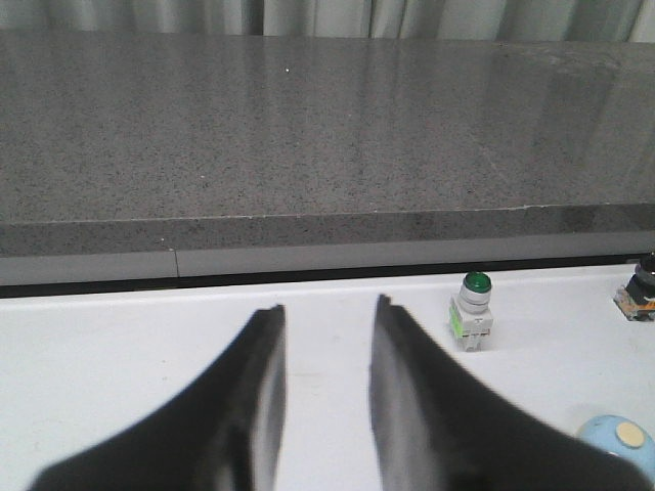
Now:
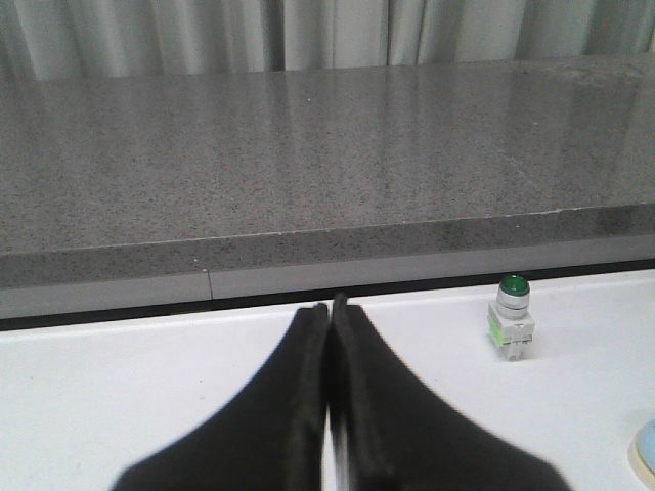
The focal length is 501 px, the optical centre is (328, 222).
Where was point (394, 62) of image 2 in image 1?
[376, 35]
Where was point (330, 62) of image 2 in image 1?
[310, 30]
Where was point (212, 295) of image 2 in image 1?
[178, 273]
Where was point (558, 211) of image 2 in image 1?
[525, 207]
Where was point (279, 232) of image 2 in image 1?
[250, 216]
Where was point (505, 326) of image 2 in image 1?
[465, 320]
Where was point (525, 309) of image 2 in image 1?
[486, 305]
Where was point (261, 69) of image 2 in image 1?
[238, 32]
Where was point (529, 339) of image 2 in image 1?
[487, 332]
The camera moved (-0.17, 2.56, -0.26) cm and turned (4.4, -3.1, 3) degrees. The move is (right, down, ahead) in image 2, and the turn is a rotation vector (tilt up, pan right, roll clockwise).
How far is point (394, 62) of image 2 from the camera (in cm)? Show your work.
Match in image 1: (376, 35)
Lens distortion: small
Corrected for the turn = (376, 35) rotated by (-4.4, 3.1, -3) degrees = (393, 74)
Disparity in y = 74 - 62 = 12 px
Pixels from centre = 74 - 222 = -148 px
Depth = (focal length * move down - pixels from centre * move ahead) / disparity = (501 * 2.56 - (-148) * (-0.26)) / 12 = (1282.56 - 38.48) / 12 = 1244.08 / 12 = 103.7 cm
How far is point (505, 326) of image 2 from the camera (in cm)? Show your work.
Match in image 1: (465, 320)
Lens distortion: small
Corrected for the turn = (465, 320) rotated by (-4.4, 3.1, -3) degrees = (504, 354)
Disparity in y = 354 - 326 = 28 px
Pixels from centre = 354 - 222 = 132 px
Depth = (focal length * move down - pixels from centre * move ahead) / disparity = (501 * 2.56 - 132 * (-0.26)) / 28 = (1282.56 - (-34.32)) / 28 = 1316.88 / 28 = 47.0 cm
